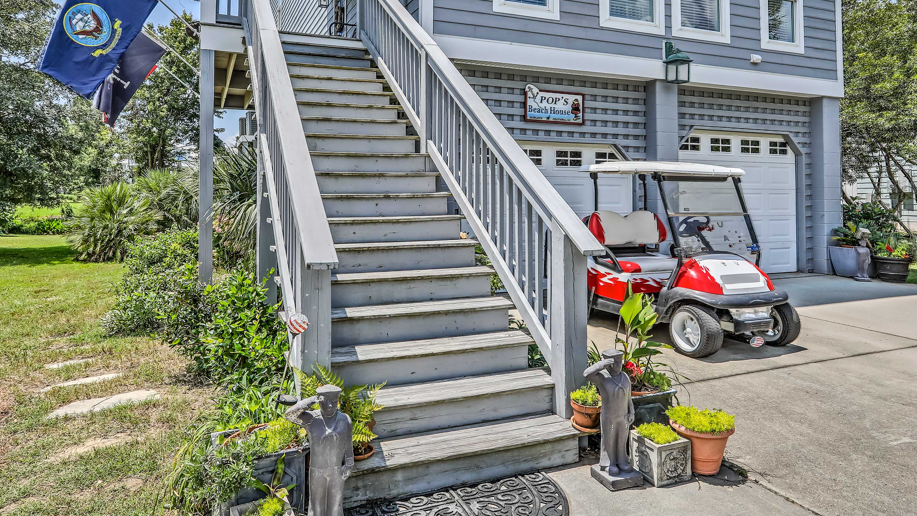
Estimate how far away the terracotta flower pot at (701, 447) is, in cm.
303.3
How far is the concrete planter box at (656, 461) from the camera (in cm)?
299.8
